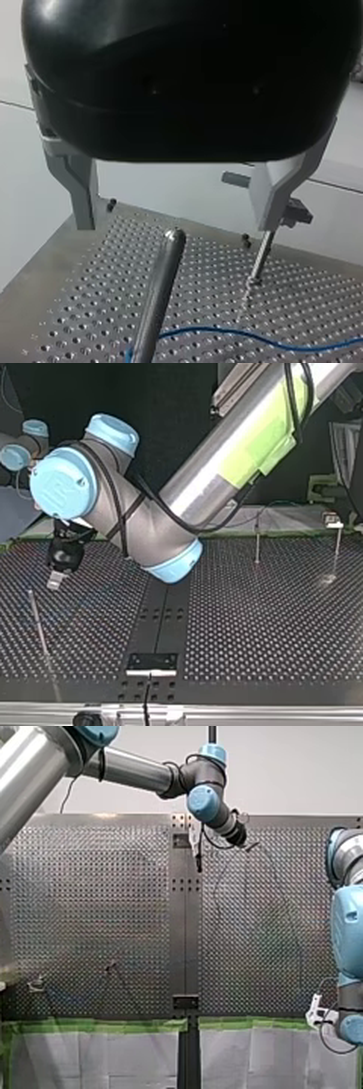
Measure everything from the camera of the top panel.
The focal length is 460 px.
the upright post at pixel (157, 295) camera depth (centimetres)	22.3
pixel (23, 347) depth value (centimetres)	34.1
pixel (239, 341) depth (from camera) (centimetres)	43.4
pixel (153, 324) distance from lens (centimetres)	22.8
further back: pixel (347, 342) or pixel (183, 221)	pixel (183, 221)
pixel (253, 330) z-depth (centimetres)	45.9
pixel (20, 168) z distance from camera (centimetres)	118.5
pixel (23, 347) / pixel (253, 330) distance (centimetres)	22.6
